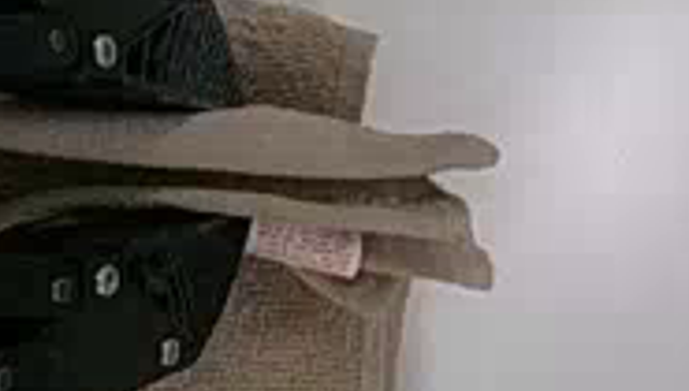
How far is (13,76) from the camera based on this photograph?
15.8cm

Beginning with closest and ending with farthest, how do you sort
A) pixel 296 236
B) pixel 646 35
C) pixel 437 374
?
pixel 296 236 → pixel 437 374 → pixel 646 35

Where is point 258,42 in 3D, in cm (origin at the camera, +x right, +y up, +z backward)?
(-2.6, 4.8, -26.5)

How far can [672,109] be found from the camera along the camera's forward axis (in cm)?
36.7

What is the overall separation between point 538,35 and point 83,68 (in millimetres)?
219

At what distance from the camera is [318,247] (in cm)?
24.3

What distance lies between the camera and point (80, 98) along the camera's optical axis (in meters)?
0.19

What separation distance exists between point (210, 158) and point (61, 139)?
3.1 cm

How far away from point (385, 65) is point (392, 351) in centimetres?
10.6

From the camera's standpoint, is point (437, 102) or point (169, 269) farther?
point (437, 102)

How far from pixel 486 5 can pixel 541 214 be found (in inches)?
3.56

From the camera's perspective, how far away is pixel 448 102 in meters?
0.32

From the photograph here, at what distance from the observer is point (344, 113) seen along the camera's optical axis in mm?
273

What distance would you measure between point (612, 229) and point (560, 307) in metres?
0.04

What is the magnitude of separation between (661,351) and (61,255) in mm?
274

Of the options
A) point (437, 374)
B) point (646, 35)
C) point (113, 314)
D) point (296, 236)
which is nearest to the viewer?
point (113, 314)

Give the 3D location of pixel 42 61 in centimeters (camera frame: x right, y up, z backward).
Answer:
(-5.3, 2.5, -16.1)

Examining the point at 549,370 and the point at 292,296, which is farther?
the point at 549,370

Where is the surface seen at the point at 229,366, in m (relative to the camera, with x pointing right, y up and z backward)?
(-0.033, -0.052, -0.262)

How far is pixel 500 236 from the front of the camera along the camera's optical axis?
323 millimetres

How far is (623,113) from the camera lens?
1.164 ft

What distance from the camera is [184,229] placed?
197 mm
